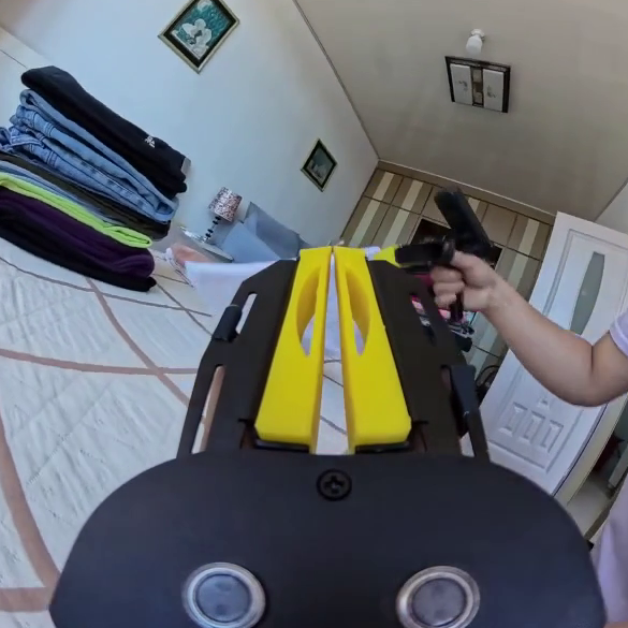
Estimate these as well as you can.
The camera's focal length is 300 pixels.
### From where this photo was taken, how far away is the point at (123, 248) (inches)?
about 18.5 inches

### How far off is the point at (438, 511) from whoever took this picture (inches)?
about 1.9 inches

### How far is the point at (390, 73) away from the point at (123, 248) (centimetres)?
about 320.7 centimetres

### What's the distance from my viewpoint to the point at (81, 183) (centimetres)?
about 37.1 centimetres

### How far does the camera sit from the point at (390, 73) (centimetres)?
about 236.5 centimetres

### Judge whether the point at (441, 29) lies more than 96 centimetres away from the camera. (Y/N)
Y

